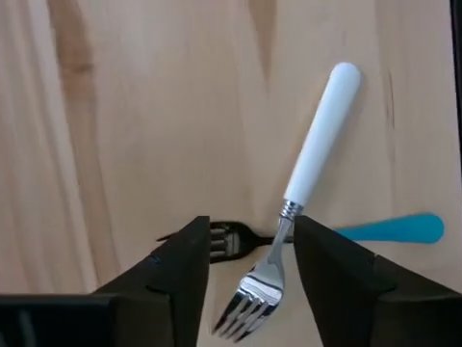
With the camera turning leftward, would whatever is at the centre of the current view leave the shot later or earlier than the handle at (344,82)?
later
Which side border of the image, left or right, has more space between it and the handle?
left
